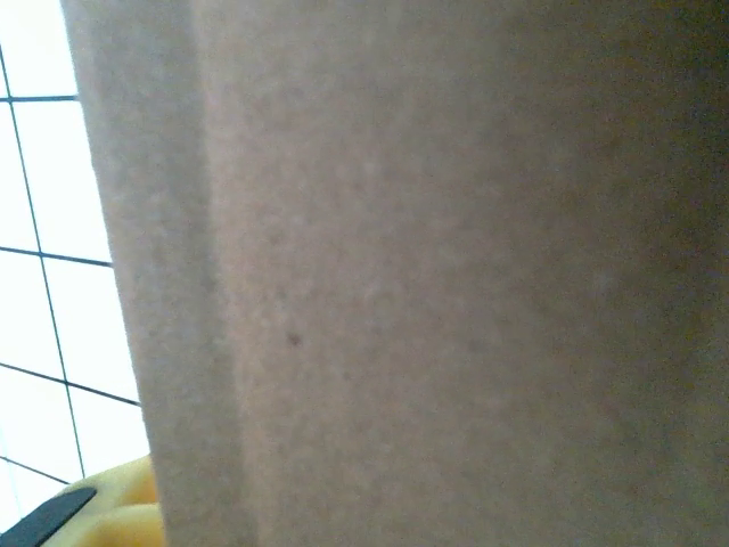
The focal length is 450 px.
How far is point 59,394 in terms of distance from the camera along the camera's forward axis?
1.126 ft

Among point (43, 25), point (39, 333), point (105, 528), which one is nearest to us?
point (105, 528)

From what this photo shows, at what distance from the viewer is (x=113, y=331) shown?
0.985ft

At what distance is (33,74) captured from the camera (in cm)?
26.6

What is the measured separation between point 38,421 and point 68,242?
17.4cm

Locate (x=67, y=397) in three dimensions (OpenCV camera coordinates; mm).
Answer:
(-225, 93, 341)

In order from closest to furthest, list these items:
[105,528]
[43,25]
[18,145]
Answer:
[105,528], [43,25], [18,145]

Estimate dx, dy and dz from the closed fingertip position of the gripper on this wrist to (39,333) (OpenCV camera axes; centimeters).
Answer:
(-24.2, 0.9, 23.9)

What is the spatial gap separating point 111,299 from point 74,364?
0.247ft

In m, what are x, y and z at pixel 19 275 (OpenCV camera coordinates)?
(-0.248, -0.001, 0.322)

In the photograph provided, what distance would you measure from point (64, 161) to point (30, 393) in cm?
20.3

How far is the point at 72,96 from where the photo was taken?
25.9 centimetres

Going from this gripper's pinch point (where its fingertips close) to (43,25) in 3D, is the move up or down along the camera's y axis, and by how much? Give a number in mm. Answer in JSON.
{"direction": "up", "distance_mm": 176}

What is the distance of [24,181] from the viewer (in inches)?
11.58

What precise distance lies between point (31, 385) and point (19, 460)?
92 mm

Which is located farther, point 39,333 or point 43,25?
point 39,333

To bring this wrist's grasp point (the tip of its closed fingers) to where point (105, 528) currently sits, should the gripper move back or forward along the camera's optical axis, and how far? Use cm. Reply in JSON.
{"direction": "back", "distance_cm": 3.8}

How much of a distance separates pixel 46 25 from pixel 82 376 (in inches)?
9.01

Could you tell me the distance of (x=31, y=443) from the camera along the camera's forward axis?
37.8 cm

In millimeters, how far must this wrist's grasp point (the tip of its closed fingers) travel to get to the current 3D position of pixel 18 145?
318

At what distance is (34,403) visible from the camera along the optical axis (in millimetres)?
360

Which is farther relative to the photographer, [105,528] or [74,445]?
[74,445]

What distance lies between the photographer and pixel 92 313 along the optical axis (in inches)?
11.95

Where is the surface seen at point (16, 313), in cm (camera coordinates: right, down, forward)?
(-26.1, 2.9, 33.6)

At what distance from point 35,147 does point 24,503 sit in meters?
0.332

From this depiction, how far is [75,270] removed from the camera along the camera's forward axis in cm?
29.8
